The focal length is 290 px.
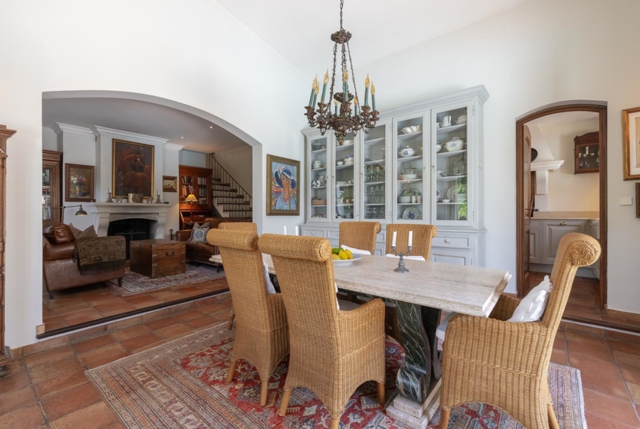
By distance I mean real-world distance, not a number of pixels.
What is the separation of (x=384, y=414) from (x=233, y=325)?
1760 mm

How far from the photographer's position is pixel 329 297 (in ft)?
4.22

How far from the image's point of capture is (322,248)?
3.89 feet

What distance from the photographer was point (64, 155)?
6.03 meters

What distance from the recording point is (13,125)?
7.11 feet

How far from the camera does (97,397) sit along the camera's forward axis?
1.74 metres

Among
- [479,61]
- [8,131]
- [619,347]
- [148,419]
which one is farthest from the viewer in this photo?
[479,61]

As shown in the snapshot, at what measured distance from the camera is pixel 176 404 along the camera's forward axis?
167 cm

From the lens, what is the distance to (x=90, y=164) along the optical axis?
637cm

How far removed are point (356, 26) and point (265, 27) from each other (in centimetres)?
119

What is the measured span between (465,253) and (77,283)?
4.65 m

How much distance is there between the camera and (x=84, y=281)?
12.2 ft

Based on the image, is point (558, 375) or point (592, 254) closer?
point (592, 254)

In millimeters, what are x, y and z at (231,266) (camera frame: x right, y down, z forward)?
(-513, 301, 1709)

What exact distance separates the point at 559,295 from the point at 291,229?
375cm

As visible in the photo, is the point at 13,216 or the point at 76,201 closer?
the point at 13,216

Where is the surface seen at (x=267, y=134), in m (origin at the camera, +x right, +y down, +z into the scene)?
(-0.75, -1.13, 4.18)

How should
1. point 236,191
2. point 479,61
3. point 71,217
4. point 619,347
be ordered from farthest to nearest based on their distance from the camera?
point 236,191 > point 71,217 > point 479,61 > point 619,347

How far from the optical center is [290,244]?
1.27m

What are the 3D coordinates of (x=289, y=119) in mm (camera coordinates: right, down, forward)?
(-472, -1482, 4562)

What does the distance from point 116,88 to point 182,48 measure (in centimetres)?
92

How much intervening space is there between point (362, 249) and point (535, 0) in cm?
327

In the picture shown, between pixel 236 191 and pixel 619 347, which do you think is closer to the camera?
pixel 619 347
